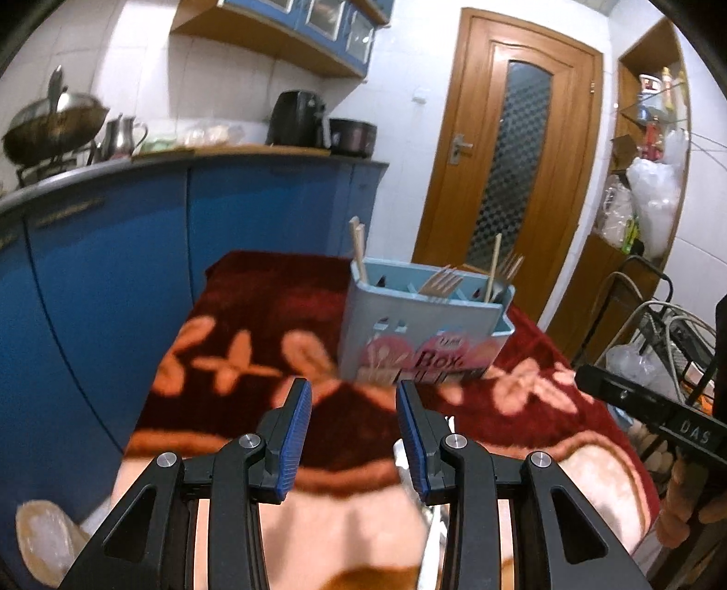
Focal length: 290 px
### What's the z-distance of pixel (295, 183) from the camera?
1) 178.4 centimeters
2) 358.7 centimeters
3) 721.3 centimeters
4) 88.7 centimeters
4

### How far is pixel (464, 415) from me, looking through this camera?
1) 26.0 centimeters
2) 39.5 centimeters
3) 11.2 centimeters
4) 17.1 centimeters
1

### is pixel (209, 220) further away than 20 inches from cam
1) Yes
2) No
1

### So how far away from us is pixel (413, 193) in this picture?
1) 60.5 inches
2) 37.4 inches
1

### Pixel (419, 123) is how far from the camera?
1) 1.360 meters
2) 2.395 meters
1

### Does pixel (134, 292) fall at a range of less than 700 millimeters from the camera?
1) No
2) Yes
2

